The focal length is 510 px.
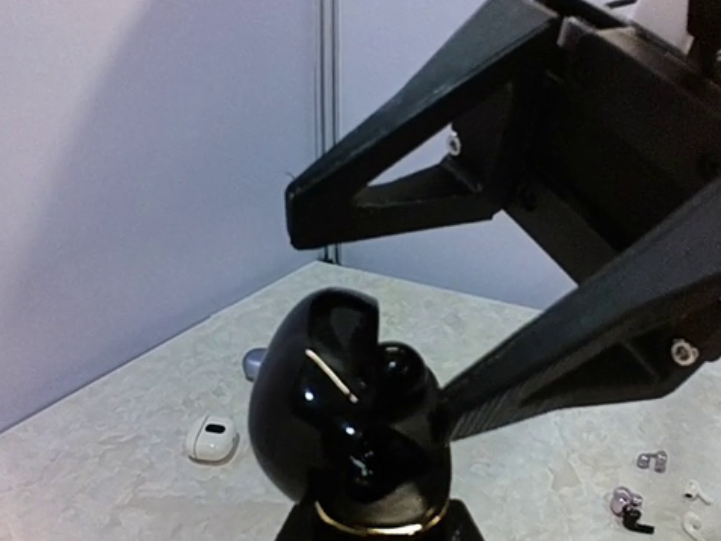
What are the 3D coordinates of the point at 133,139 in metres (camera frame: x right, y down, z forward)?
(-0.275, -0.157, 0.569)

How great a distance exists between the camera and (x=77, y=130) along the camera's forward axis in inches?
19.74

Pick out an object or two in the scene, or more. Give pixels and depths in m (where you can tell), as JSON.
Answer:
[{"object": "grey blob", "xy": [256, 361]}, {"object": "charging case", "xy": [351, 434], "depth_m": 0.085}]

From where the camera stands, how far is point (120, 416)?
501 millimetres

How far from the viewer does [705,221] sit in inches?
3.04

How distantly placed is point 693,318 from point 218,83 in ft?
2.243

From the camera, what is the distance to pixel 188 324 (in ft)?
2.330

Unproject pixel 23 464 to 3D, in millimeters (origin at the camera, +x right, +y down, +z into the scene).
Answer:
(-336, 194, 414)

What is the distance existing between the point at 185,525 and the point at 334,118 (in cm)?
71.1

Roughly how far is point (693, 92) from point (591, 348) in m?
0.063

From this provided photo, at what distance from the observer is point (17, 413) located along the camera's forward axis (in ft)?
1.605

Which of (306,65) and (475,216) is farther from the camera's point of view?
(306,65)

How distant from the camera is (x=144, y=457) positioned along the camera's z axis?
1.458 ft

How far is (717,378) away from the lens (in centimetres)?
53.1

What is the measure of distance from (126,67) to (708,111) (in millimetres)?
604

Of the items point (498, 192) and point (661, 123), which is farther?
point (498, 192)

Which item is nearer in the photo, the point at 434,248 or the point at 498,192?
the point at 498,192

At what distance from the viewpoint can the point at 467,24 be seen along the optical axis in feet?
0.378
